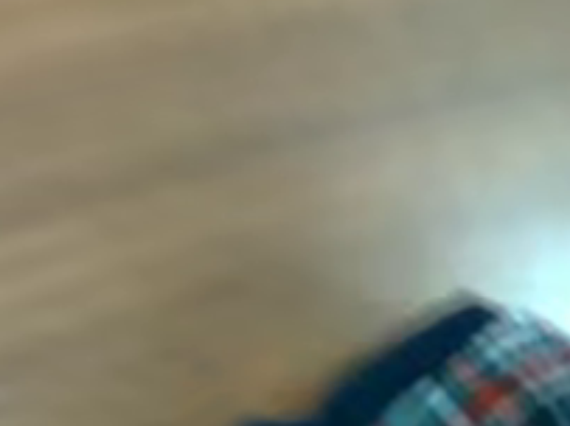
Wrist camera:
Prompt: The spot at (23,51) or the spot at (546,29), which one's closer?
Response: the spot at (23,51)

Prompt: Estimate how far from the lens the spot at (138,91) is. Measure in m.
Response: 0.311 m

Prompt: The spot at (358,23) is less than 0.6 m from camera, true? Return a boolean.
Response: true

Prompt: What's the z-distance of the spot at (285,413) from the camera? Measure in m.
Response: 0.290 m

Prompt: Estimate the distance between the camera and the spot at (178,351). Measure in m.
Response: 0.286 m

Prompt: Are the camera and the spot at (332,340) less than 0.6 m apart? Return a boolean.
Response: true

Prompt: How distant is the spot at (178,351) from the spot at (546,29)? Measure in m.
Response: 0.205 m

